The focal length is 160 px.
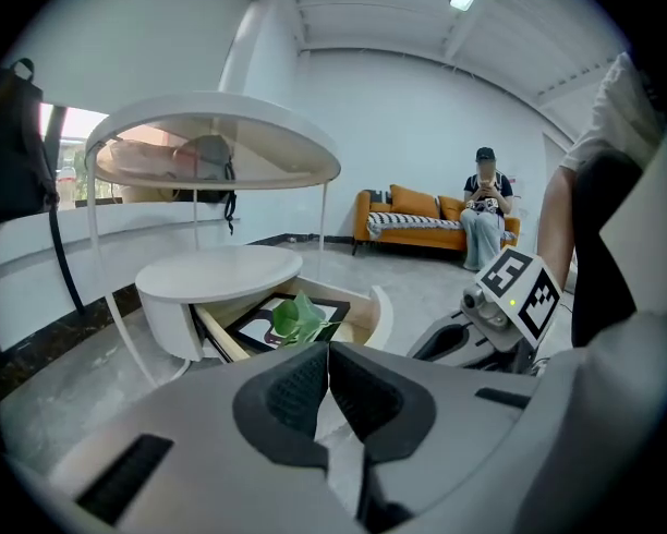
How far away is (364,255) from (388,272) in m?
0.471

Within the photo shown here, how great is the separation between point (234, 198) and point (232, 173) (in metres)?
0.538

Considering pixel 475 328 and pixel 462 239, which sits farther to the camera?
pixel 462 239

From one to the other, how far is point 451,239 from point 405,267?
543 millimetres

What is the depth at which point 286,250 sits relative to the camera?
0.552m

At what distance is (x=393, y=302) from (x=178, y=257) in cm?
81.5

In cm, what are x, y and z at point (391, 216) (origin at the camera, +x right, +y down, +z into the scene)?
(47.8, -41.3, 128.5)

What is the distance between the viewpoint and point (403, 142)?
5.320 feet

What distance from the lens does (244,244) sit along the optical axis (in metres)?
1.146

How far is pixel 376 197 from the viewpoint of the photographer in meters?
1.768

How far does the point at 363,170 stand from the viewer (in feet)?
5.798

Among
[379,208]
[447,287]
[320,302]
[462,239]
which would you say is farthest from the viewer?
[379,208]

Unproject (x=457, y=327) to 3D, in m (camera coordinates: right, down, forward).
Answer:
(0.157, 0.077, 0.178)

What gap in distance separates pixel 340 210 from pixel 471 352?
195.6 cm

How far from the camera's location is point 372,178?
1790mm

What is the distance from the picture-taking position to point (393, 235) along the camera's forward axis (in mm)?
1308

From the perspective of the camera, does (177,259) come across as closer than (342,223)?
Yes

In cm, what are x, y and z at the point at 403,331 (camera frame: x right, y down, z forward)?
(22.4, 20.7, 49.1)

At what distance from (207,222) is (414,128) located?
93.25 inches

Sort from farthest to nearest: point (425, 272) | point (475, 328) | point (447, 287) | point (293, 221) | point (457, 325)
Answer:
point (293, 221), point (425, 272), point (447, 287), point (457, 325), point (475, 328)

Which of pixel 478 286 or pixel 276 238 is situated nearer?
pixel 478 286

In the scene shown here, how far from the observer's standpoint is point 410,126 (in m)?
1.550

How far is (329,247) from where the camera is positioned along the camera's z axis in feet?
5.583
